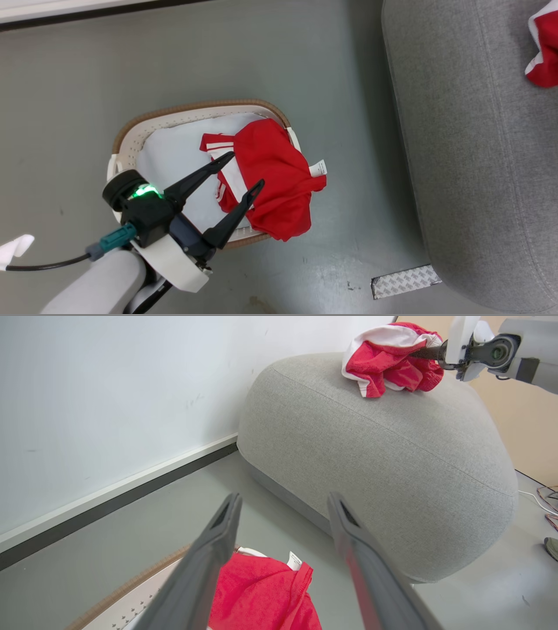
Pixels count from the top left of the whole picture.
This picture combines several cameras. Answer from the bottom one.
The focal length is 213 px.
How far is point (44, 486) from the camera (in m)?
0.333
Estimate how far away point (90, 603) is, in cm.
34.3
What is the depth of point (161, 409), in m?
0.435
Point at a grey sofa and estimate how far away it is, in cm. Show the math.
Position in the image: (379, 446)
Opposite edges: (257, 376), (509, 523)
Apparent size = √((509 − 257)² + (523 − 376)²) = 292 px
Physical size ≈ 53.0 cm
Distance = focal length × physical size / apparent size = 213 × 53.0 / 292 = 38.7 cm
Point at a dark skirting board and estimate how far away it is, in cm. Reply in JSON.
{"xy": [132, 496], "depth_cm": 48.8}
